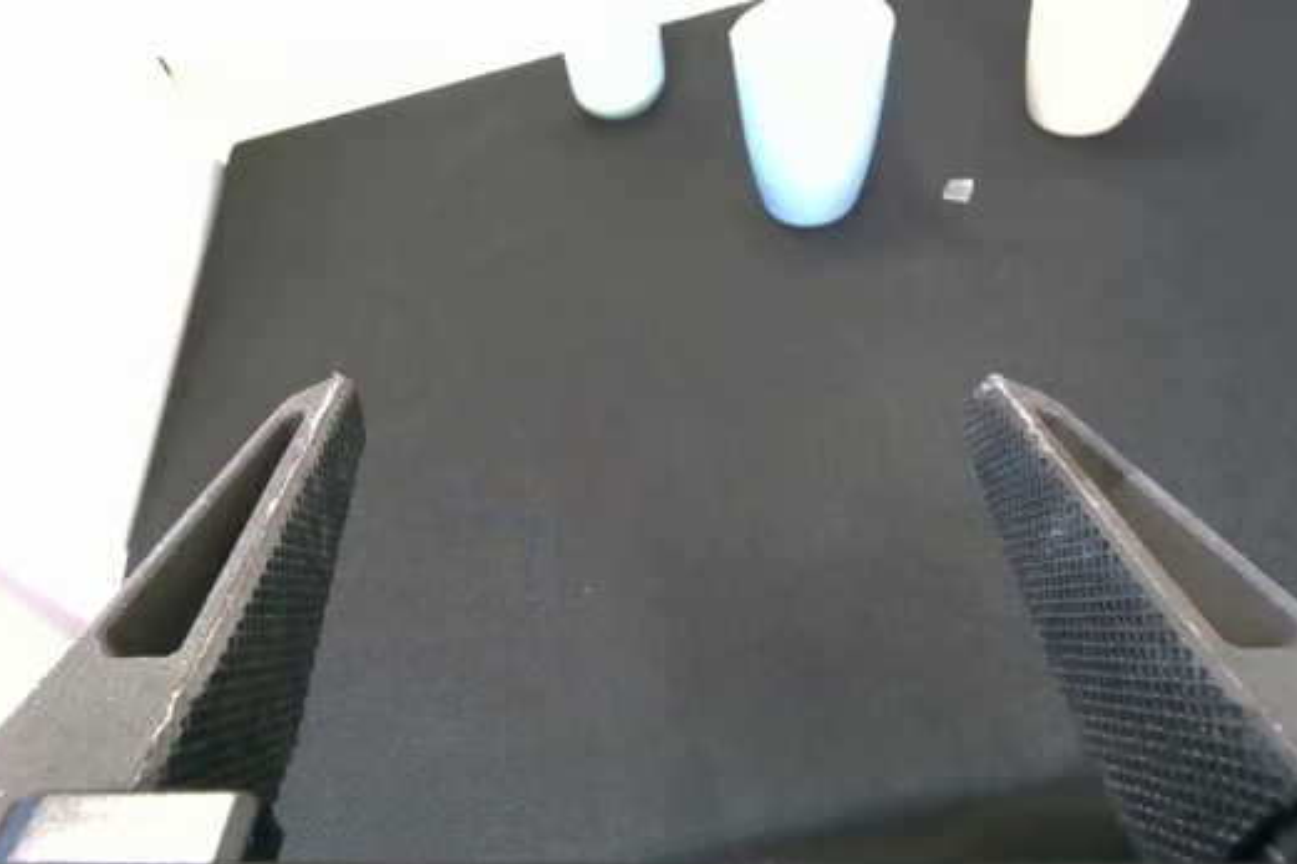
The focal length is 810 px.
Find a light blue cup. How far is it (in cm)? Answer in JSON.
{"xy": [812, 46], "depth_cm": 42.7}
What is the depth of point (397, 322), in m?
0.49
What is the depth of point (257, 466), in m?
0.10
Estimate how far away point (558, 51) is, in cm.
66.8
